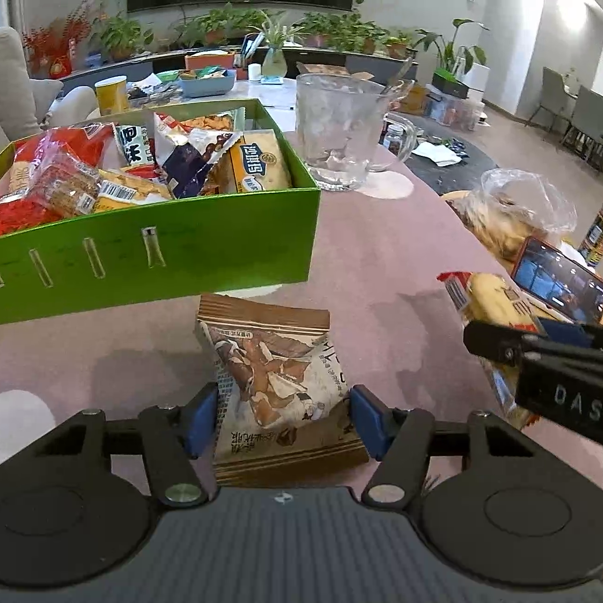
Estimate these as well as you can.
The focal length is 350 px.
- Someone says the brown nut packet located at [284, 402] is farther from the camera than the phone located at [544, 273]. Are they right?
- no
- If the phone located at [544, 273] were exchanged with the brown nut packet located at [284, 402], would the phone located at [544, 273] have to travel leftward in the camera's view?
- yes
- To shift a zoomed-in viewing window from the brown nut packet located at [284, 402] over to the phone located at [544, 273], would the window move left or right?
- right
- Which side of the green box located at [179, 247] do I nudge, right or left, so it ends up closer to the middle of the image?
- left
